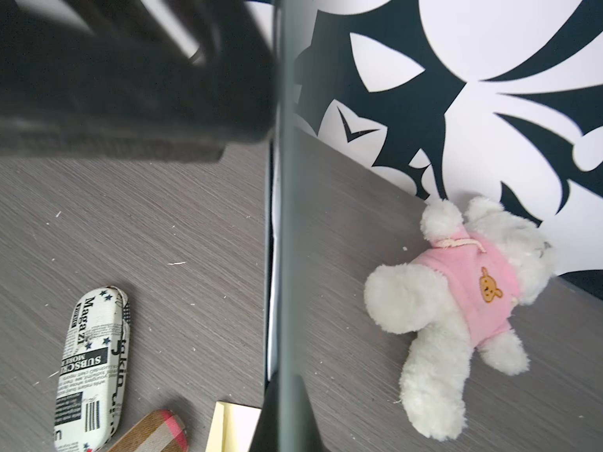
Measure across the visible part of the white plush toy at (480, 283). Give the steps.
Physical size ≈ 26.1 cm
Edges: (400, 380), (532, 222)
Apparent size = √((532 − 400)² + (380 − 222)²) = 206 px
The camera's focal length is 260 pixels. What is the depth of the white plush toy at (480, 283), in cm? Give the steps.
Distance = focal length × physical size ÷ apparent size = 260 × 26.1 ÷ 206 = 32.9 cm
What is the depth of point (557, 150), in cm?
35.0
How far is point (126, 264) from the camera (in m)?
0.363
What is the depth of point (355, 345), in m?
0.356
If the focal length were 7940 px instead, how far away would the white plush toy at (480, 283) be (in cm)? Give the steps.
Distance = focal length × physical size ÷ apparent size = 7940 × 26.1 ÷ 206 = 1006.0 cm
